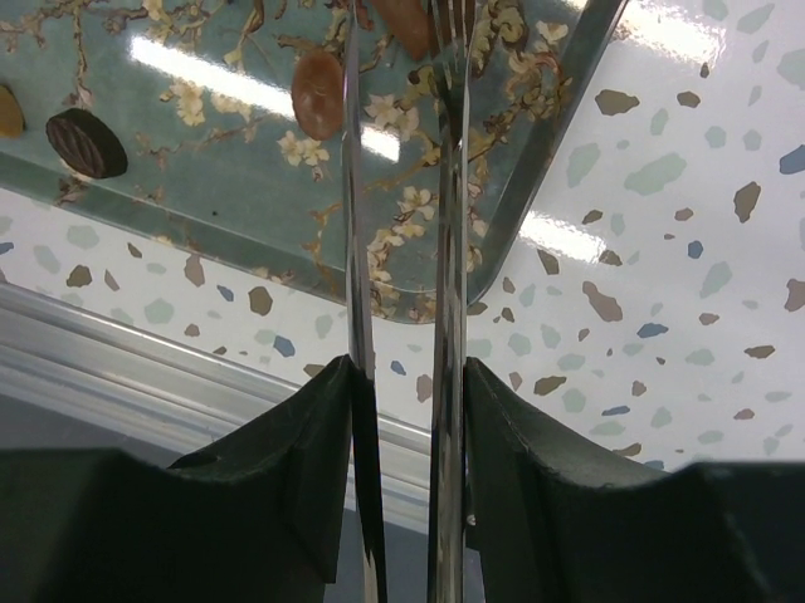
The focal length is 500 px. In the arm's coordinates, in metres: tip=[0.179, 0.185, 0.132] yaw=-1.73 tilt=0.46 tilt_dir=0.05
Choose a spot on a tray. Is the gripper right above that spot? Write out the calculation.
Tray: at (224, 182)
Where the gripper would land: (433, 248)
Gap right in the picture ~ -0.108 m
Gap up in the picture ~ 0.033 m
Picture right, in the arm's axes = (cos(yaw), sin(yaw)) = (cos(-1.73), sin(-1.73)) = (-0.159, -0.987)
Picture up, in the arm's axes = (-sin(yaw), cos(yaw)) = (0.987, -0.159)
Move = gap right * picture right + gap up * picture up = -0.108 * (-0.159, -0.987) + 0.033 * (0.987, -0.159) = (0.050, 0.101) m
Goal = tip + move = (0.179, 0.185) + (0.050, 0.101) = (0.229, 0.286) m
Distance to move = sqrt(0.050**2 + 0.101**2) = 0.113 m
Lined up (within 0.02 m)? 0.113 >= 0.02, so no
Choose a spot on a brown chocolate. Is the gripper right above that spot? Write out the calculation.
Brown chocolate: at (79, 137)
Where the gripper would land: (433, 248)
Gap right in the picture ~ -0.169 m
Gap up in the picture ~ 0.057 m
Picture right, in the arm's axes = (cos(yaw), sin(yaw)) = (cos(-1.73), sin(-1.73)) = (-0.159, -0.987)
Picture up, in the arm's axes = (-sin(yaw), cos(yaw)) = (0.987, -0.159)
Move = gap right * picture right + gap up * picture up = -0.169 * (-0.159, -0.987) + 0.057 * (0.987, -0.159) = (0.083, 0.158) m
Goal = tip + move = (0.179, 0.185) + (0.083, 0.158) = (0.262, 0.343) m
Distance to move = sqrt(0.083**2 + 0.158**2) = 0.178 m
Lined up (within 0.02 m)? 0.178 >= 0.02, so no
